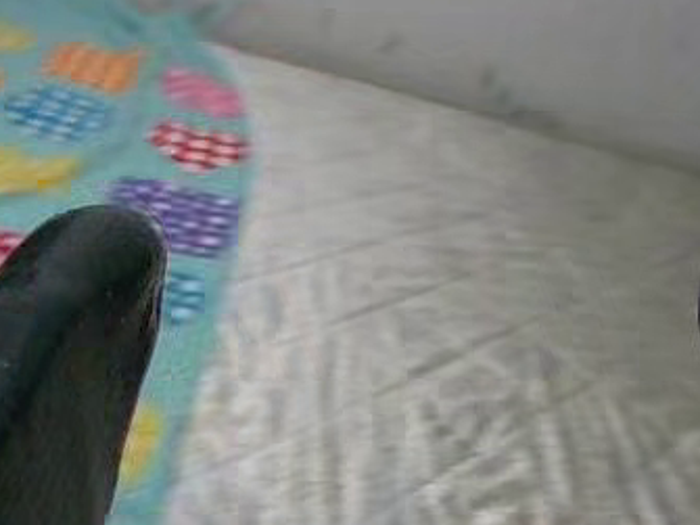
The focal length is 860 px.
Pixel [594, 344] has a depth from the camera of 85 centimetres.
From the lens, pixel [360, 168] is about 106 centimetres away.
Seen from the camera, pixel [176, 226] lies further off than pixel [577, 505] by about 18 centimetres.
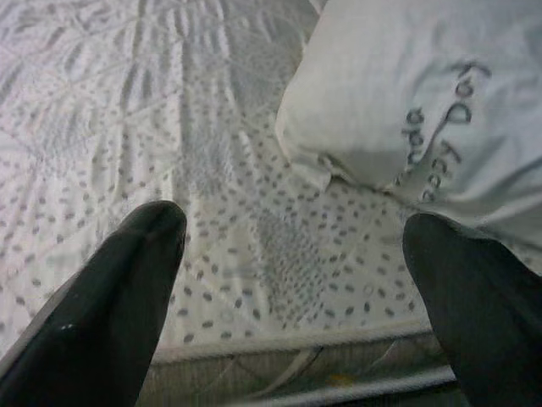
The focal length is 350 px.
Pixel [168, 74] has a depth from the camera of 46 centimetres.
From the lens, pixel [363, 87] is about 31 centimetres away.
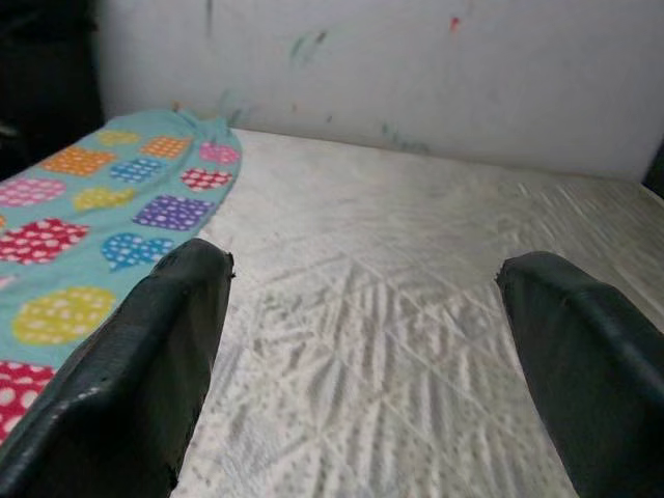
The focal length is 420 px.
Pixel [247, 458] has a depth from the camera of 44 centimetres.
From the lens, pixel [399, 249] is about 81 centimetres away.
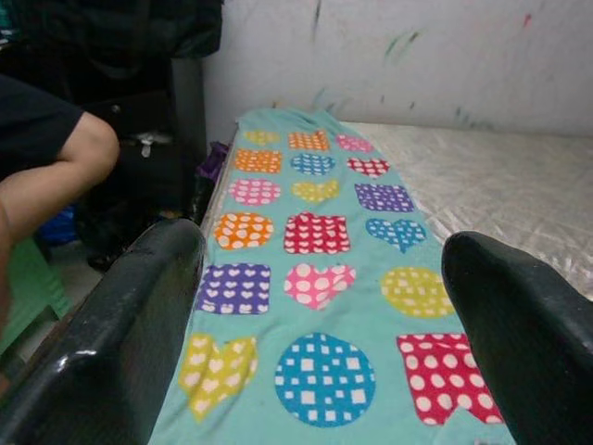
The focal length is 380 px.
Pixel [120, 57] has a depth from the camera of 90 centimetres.
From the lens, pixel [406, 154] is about 111 centimetres away.
